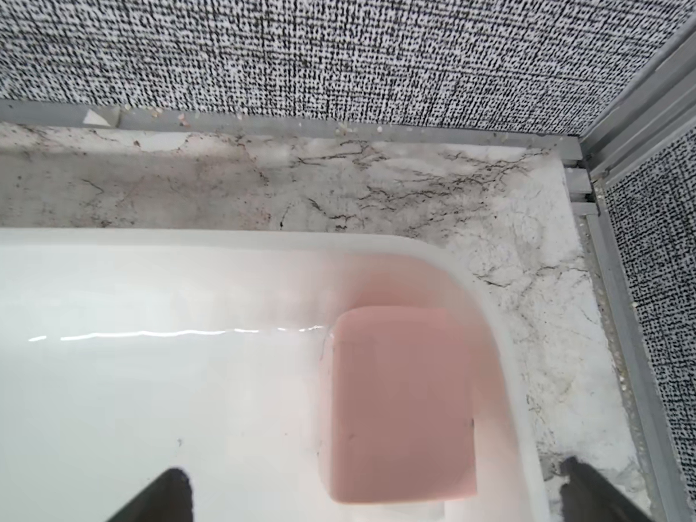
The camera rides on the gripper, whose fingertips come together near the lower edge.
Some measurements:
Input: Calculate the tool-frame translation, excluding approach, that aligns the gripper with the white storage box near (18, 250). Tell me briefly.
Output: 12.6 centimetres to the left and 3.5 centimetres up, roughly.
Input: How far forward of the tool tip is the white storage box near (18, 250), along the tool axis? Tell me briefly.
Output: The white storage box near (18, 250) is 6.0 centimetres ahead.
